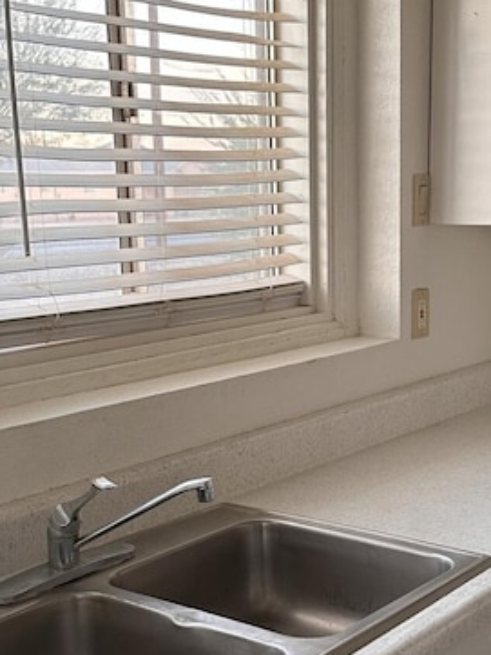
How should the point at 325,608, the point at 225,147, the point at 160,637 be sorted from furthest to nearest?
the point at 225,147, the point at 325,608, the point at 160,637

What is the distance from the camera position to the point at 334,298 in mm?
2416

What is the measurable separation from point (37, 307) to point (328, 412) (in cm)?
65

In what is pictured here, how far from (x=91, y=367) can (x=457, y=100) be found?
3.39 ft

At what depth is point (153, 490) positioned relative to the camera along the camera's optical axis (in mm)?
1834

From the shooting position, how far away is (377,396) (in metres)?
2.35

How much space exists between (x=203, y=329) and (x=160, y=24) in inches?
22.4

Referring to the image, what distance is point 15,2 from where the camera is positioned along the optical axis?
1.78 meters

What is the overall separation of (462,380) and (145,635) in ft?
4.28

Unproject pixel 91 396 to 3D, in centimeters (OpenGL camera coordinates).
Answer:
(-26, -12, -187)

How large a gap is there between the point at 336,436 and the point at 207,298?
0.38m

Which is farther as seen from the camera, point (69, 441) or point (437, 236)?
point (437, 236)

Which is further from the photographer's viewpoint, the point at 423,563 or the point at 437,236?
the point at 437,236

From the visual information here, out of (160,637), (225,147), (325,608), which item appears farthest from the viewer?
(225,147)

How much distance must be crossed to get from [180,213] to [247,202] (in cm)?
15

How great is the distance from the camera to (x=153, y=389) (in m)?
1.93

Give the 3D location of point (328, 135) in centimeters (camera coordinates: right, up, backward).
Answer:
(18, 41, -237)

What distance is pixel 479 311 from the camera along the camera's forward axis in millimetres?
2691

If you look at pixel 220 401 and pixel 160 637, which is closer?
pixel 160 637

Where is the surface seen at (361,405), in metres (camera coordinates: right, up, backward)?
(0.24, -0.16, -2.27)

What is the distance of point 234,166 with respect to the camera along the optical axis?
2.27 m

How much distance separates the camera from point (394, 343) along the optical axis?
2396 mm

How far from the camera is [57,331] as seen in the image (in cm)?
189
